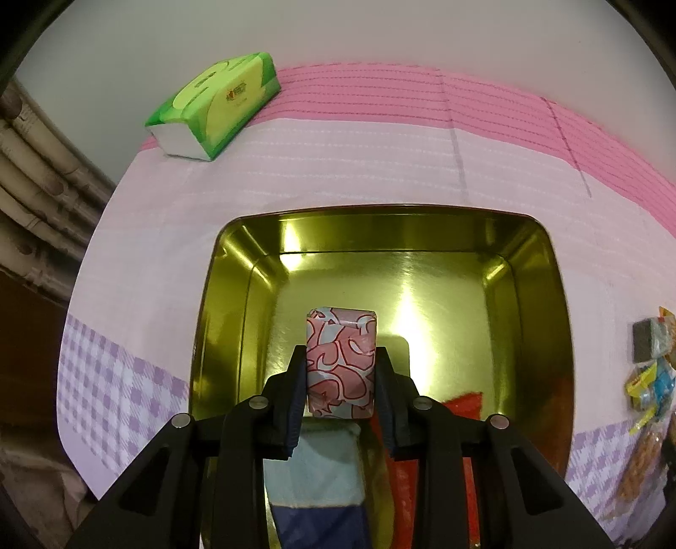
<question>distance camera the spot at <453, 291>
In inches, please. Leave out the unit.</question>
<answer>5.7</answer>
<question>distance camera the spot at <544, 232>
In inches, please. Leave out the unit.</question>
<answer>4.0</answer>
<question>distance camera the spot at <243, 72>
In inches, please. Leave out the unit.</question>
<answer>7.2</answer>
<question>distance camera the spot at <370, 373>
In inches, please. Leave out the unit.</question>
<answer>4.2</answer>
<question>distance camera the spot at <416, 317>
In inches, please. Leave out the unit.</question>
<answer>5.6</answer>
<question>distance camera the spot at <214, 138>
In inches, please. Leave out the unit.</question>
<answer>8.0</answer>
